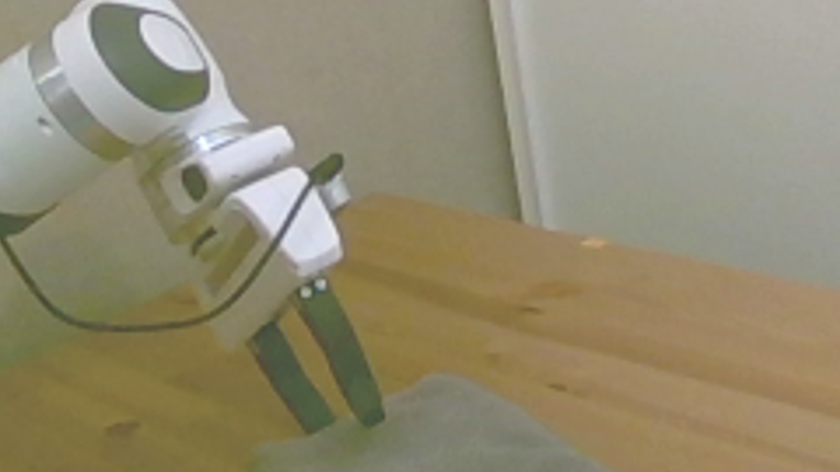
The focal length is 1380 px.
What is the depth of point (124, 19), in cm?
86.6
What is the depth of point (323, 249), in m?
0.875
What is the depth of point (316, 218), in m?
0.881
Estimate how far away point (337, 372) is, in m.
0.890
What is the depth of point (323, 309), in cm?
89.8
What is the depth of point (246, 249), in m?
0.915
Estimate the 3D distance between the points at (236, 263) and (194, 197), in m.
0.060
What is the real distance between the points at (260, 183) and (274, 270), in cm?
5.8
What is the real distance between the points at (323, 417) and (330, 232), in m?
0.168
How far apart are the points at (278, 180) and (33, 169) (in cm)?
14.9
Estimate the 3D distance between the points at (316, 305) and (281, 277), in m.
0.030
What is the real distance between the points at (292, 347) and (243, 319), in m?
0.043
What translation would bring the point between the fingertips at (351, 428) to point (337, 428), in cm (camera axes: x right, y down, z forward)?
-1.6, 1.0, 3.7
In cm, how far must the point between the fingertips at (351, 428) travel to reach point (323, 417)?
4.4
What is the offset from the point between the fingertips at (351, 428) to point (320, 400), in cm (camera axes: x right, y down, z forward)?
-2.9, -0.8, 4.0
